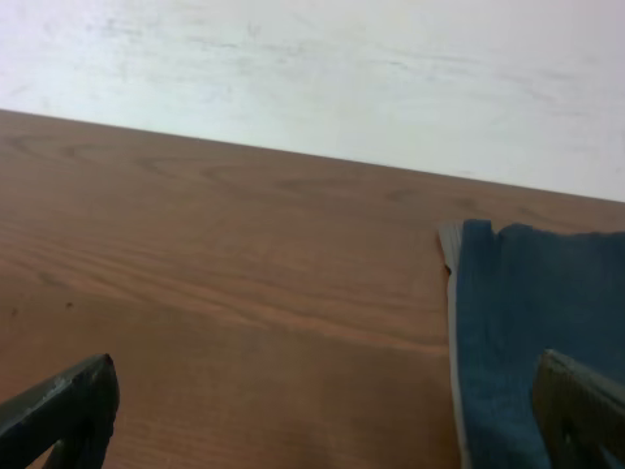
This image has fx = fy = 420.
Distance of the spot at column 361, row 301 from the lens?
Somewhere near 362 millimeters.
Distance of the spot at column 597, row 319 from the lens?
Somewhere near 354 millimeters.
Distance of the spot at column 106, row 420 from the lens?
Somewhere near 93 millimeters.
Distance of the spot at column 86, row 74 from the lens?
Somewhere near 620 millimeters.
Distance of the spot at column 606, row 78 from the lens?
Somewhere near 486 millimeters.
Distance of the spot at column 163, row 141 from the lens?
Somewhere near 616 millimeters.
